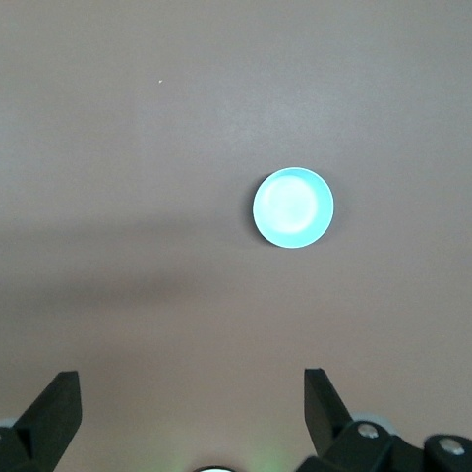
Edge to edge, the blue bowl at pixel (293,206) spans 0.121m.
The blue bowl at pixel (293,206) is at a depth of 0.598m.
